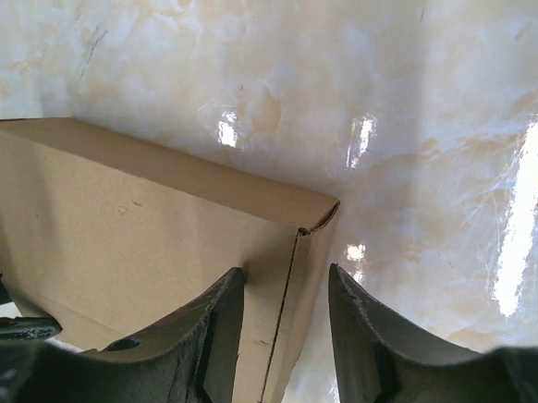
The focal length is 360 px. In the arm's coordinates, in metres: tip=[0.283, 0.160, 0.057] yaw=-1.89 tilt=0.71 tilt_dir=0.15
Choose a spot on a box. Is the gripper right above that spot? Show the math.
Box: pixel (120, 225)
Spot straight below the gripper: (286, 274)
Error right in the picture ≈ -0.080 m
Error up in the picture ≈ 0.013 m
Picture right, in the arm's axes = (cos(yaw), sin(yaw)) = (cos(-1.89), sin(-1.89)) = (-0.314, -0.949)
Picture up, in the arm's axes = (-sin(yaw), cos(yaw)) = (0.949, -0.314)
Move = error right · picture right + error up · picture up = -0.080 · (-0.314, -0.949) + 0.013 · (0.949, -0.314) = (0.037, 0.072) m
New position = tip + move = (0.283, 0.160) + (0.037, 0.072) = (0.320, 0.232) m
Length of the move = √(0.037² + 0.072²) = 0.081 m
Lined up (within 0.02 m)? 0.081 ≥ 0.02, so no
